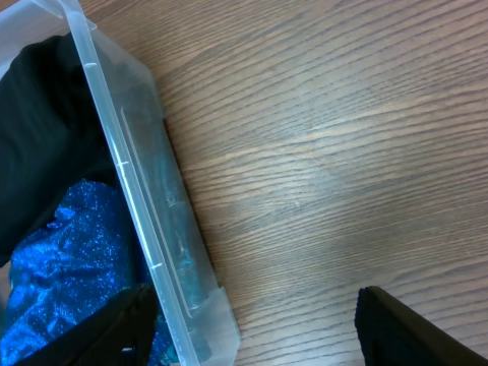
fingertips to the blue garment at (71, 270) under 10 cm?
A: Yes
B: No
B
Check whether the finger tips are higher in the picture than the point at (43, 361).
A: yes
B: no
A
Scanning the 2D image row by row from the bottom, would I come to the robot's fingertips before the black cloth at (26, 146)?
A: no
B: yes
B
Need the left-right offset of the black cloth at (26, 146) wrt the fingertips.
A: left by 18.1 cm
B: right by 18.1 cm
A
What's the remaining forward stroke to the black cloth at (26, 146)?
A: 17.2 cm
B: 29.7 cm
A
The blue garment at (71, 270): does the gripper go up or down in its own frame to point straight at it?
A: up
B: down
B
